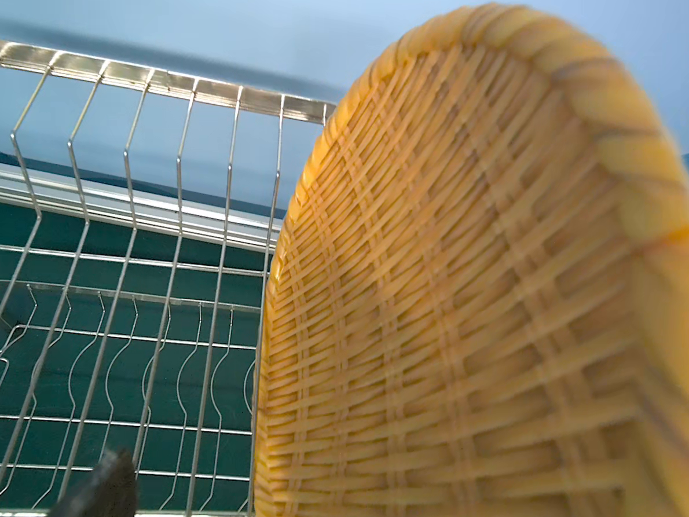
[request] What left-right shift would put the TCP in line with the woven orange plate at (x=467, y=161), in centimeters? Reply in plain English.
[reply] Something like 4.6cm to the right.
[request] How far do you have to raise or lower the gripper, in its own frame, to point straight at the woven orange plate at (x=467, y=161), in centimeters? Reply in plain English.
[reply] It's 6.0cm up.
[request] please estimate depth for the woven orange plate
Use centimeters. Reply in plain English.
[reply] The camera is 10.5cm from the woven orange plate.
